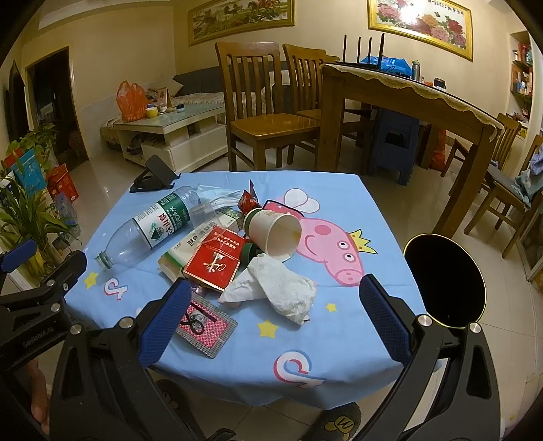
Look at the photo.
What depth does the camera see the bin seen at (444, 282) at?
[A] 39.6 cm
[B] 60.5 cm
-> A
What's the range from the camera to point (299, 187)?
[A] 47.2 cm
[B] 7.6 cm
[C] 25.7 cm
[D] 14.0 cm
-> A
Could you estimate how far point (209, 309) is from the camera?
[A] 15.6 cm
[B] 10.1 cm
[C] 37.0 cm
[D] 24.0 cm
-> D
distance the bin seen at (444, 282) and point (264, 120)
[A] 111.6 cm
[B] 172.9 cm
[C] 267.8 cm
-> A
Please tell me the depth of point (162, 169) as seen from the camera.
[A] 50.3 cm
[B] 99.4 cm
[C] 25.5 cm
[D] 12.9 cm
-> A
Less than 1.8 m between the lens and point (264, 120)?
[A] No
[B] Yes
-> B
